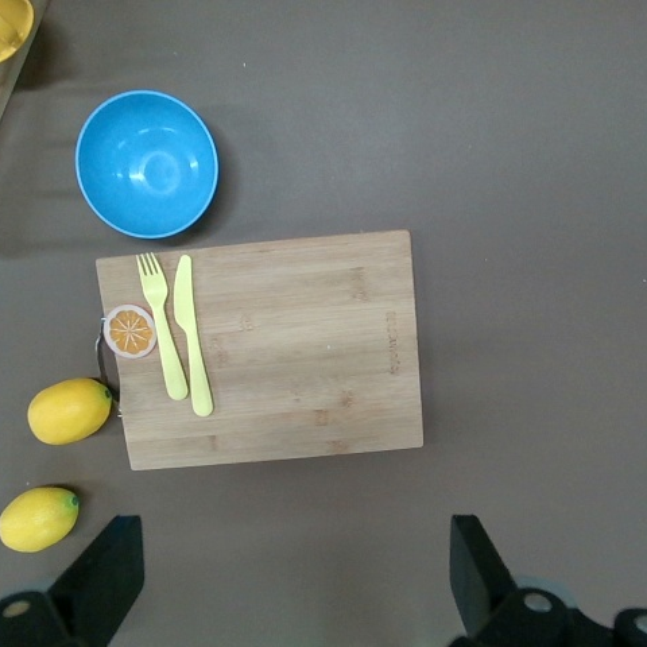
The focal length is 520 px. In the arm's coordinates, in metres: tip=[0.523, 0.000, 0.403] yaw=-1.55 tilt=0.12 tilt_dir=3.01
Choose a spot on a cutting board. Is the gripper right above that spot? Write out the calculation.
Cutting board: pixel (306, 320)
Going straight down, the gripper lands at: (327, 312)
Offset right in the picture ≈ -0.022 m
Offset up in the picture ≈ -0.009 m
Picture right, in the arm's axes = (cos(yaw), sin(yaw)) = (cos(-1.55), sin(-1.55)) = (0.021, -1.000)
Picture up, in the arm's axes = (-sin(yaw), cos(yaw)) = (1.000, 0.021)
Move = offset right × picture right + offset up × picture up = -0.022 × (0.021, -1.000) + (-0.009) × (1.000, 0.021) = (-0.009, 0.022) m
Target = tip + move = (0.523, 0.000) + (-0.009, 0.022) = (0.514, 0.022) m
Length of the move = √((-0.009)² + 0.022²) = 0.024 m
Lined up (within 0.02 m)? 0.024 ≥ 0.02, so no
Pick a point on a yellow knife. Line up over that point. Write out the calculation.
Yellow knife: pixel (183, 289)
Going straight down, the gripper lands at: (327, 312)
Offset right in the picture ≈ -0.149 m
Offset up in the picture ≈ 0.028 m
Picture right, in the arm's axes = (cos(yaw), sin(yaw)) = (cos(-1.55), sin(-1.55)) = (0.021, -1.000)
Picture up, in the arm's axes = (-sin(yaw), cos(yaw)) = (1.000, 0.021)
Move = offset right × picture right + offset up × picture up = -0.149 × (0.021, -1.000) + 0.028 × (1.000, 0.021) = (0.025, 0.150) m
Target = tip + move = (0.523, 0.000) + (0.025, 0.150) = (0.548, 0.150) m
Length of the move = √(0.025² + 0.150²) = 0.152 m
Lined up before moving (within 0.02 m)? 0.152 ≥ 0.02, so no
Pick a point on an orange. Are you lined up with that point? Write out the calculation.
Orange: pixel (130, 326)
Going straight down, the gripper lands at: (327, 312)
Offset right in the picture ≈ -0.210 m
Offset up in the picture ≈ -0.011 m
Picture right, in the arm's axes = (cos(yaw), sin(yaw)) = (cos(-1.55), sin(-1.55)) = (0.021, -1.000)
Picture up, in the arm's axes = (-sin(yaw), cos(yaw)) = (1.000, 0.021)
Move = offset right × picture right + offset up × picture up = -0.210 × (0.021, -1.000) + (-0.011) × (1.000, 0.021) = (-0.015, 0.210) m
Target = tip + move = (0.523, 0.000) + (-0.015, 0.210) = (0.508, 0.210) m
Length of the move = √((-0.015)² + 0.210²) = 0.211 m
Lined up (within 0.02 m)? 0.211 ≥ 0.02, so no
